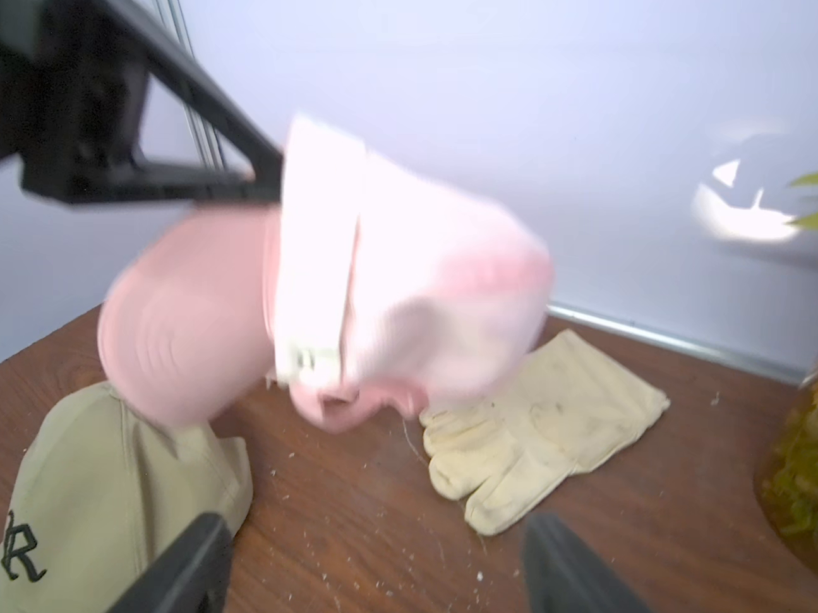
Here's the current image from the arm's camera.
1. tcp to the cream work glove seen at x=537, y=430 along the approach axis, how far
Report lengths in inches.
10.1
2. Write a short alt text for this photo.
A pink and white cap held by a black gripper over a brown surface with another cap and a glove.
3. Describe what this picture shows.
A black gripper holds a pink and white cap above a brown wood-look surface where a khaki cap and a cream glove lie, with a pale wall behind.
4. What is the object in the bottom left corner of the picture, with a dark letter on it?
A khaki cap
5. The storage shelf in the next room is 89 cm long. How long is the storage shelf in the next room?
89 cm
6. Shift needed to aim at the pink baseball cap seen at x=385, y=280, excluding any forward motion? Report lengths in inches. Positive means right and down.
[0.4, -0.7]
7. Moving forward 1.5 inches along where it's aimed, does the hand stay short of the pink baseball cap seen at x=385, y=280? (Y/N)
Y
